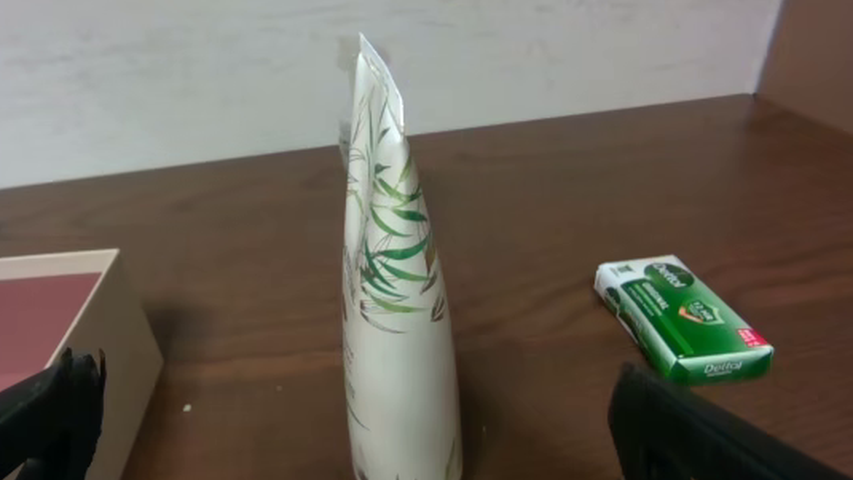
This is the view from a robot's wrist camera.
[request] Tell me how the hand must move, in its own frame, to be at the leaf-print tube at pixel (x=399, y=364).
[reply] 0.015 m to the right, then 0.051 m down, then 0.069 m forward.
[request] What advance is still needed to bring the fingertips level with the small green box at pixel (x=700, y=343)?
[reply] Approximately 0.150 m.
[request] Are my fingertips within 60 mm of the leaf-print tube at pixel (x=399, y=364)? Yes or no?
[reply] No.
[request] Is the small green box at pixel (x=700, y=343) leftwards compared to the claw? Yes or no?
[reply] No.
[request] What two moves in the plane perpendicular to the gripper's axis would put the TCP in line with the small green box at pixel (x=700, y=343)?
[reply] 0.184 m to the right, then 0.107 m down.
